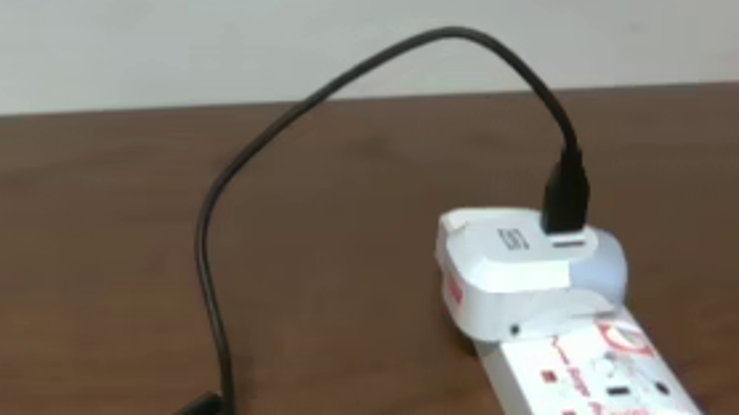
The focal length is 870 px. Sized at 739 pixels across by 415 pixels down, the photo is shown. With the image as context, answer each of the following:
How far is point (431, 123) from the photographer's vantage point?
585mm

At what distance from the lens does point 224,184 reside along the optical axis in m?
0.486

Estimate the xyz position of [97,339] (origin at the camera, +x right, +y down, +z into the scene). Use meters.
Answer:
(-0.122, 0.059, 0.374)

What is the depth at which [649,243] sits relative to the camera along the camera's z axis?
461 millimetres

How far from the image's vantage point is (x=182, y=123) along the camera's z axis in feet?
1.891

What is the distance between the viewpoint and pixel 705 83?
0.653 meters

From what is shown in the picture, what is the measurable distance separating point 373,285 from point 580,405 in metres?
0.129

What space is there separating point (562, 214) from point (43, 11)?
377mm

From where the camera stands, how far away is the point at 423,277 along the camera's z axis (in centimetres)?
42.6

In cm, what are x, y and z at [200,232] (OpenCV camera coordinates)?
(-9.0, 1.4, 45.0)

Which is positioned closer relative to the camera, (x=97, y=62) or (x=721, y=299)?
(x=721, y=299)

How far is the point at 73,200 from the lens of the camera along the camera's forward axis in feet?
1.581

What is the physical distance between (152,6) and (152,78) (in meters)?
0.051

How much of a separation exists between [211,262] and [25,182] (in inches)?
5.88

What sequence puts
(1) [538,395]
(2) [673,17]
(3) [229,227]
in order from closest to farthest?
(1) [538,395] → (3) [229,227] → (2) [673,17]

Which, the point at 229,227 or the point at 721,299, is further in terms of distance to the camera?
the point at 229,227

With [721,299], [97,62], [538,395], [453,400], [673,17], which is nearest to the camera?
[538,395]

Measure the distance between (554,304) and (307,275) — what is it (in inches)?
5.11

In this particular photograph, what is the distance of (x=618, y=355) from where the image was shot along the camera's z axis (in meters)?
0.343

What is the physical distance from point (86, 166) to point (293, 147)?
13.0 cm

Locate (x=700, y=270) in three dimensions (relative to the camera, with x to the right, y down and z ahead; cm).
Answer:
(15.9, 3.1, 44.0)

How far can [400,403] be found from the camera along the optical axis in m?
0.346

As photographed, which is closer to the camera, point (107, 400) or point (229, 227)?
point (107, 400)
